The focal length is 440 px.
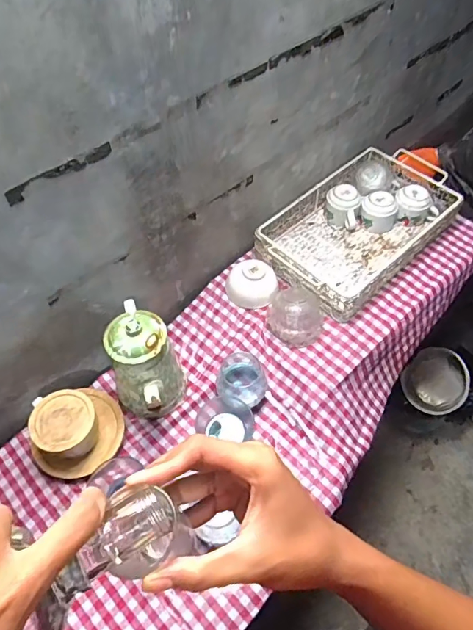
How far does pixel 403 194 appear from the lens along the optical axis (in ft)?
3.317

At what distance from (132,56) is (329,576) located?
1.855 feet

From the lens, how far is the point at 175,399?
827 mm

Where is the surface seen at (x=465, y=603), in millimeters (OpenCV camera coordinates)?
(157, 198, 304)

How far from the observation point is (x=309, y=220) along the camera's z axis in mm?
1066

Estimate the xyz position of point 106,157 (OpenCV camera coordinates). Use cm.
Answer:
(-17.5, -21.2, 59.7)

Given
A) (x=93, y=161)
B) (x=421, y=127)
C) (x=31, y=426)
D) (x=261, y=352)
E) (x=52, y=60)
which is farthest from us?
(x=421, y=127)

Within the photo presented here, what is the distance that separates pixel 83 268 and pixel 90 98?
0.836ft

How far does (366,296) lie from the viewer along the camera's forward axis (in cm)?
88.4

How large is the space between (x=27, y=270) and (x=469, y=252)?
0.905 meters

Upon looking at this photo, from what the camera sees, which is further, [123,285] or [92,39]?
[123,285]

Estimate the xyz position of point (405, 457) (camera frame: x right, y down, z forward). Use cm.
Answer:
(56.6, 47.8, 148.9)

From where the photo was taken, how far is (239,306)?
92.5cm

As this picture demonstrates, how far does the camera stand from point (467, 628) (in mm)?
292

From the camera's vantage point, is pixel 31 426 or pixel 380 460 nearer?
pixel 31 426

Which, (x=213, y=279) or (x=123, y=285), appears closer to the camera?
(x=123, y=285)

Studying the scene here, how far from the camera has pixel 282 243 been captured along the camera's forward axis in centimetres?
102.0

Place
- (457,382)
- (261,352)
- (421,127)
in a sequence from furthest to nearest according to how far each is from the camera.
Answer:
(457,382)
(421,127)
(261,352)

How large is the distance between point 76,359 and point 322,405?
46.7 cm

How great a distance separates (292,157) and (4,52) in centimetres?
60.3

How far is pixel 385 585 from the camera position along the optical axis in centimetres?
28.2

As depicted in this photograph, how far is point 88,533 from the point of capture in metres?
0.213

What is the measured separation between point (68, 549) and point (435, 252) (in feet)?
3.266
